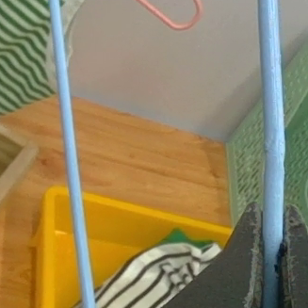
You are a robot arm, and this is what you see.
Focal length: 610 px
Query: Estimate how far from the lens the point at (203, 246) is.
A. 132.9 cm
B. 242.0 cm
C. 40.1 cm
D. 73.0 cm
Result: D.
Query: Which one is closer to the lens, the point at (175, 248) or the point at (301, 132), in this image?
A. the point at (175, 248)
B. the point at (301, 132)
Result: A.
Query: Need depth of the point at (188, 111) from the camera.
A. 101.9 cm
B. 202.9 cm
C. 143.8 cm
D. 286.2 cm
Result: A.
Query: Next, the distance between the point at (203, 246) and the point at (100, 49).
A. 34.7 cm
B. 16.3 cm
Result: A.
